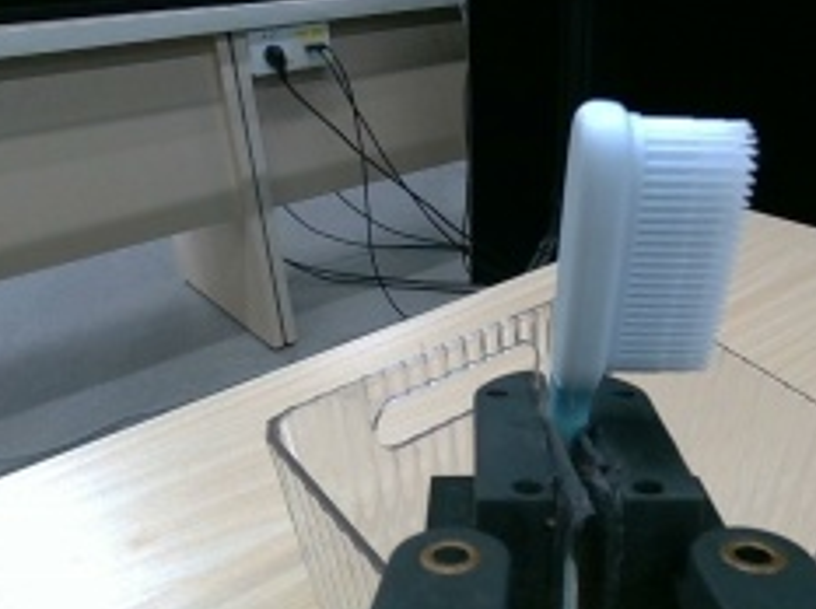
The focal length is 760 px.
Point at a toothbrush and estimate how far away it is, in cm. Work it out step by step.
Location: (646, 239)
Opposite edges: (558, 265), (725, 284)
Span in pixels = √((725 − 558)² + (284 − 265)²) = 168 px
Physical span ≈ 2.0 cm
Distance = focal length × physical span ÷ span in pixels = 760 × 2.0 ÷ 168 = 9.0 cm
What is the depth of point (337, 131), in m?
1.25
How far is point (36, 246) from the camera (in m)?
1.10
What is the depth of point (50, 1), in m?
0.72
